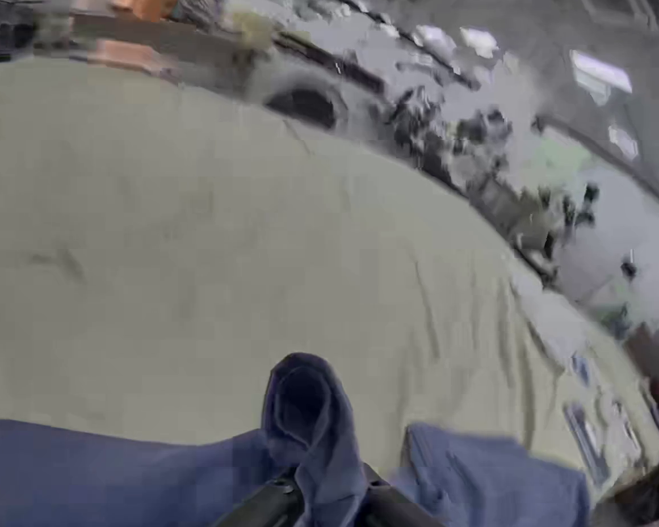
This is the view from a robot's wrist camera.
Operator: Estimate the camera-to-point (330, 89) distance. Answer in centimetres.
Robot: roughly 139.2 centimeters
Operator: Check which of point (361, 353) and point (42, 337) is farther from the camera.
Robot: point (361, 353)
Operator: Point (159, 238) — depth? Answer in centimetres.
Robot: roughly 26.6 centimeters
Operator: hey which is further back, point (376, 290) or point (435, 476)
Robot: point (376, 290)
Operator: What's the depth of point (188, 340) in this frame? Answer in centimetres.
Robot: roughly 20.1 centimeters
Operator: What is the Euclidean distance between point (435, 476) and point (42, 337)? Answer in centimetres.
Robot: roughly 29.1 centimeters
